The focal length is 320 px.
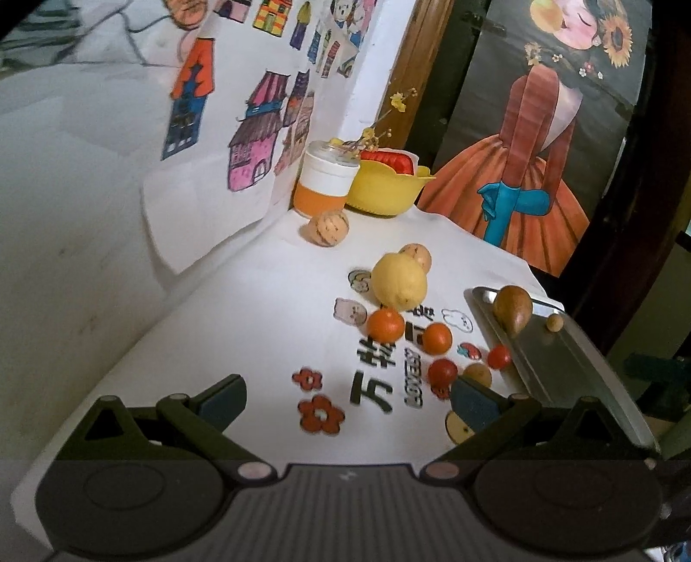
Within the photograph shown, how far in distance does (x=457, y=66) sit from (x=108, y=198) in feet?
3.028

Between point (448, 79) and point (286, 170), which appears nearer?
point (286, 170)

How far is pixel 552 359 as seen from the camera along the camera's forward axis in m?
0.335

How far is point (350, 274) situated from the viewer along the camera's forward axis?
362 millimetres

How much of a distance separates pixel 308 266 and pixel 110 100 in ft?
0.872

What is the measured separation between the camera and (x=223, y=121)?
196 millimetres

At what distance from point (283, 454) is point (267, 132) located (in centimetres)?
26.5

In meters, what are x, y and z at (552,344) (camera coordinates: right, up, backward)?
(0.273, -0.059, -0.365)

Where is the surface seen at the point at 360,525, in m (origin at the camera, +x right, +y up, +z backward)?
(0.002, -0.038, -0.044)

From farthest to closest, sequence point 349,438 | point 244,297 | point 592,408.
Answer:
point 244,297, point 349,438, point 592,408

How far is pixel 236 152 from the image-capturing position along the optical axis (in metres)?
0.234

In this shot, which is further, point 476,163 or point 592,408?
point 476,163

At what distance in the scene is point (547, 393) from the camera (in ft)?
0.916

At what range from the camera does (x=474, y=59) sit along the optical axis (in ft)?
2.163

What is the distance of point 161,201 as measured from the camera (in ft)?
0.551

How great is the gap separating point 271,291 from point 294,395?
0.383ft

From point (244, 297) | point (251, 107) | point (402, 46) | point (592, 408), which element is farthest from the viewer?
point (402, 46)

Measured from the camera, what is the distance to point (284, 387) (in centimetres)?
20.5

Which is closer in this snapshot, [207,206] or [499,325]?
[207,206]

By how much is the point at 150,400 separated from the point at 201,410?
88mm

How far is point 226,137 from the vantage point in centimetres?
21.1

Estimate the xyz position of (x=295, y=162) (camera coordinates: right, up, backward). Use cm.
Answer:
(-7.2, 18.4, -39.7)

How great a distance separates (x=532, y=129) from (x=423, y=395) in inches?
35.90
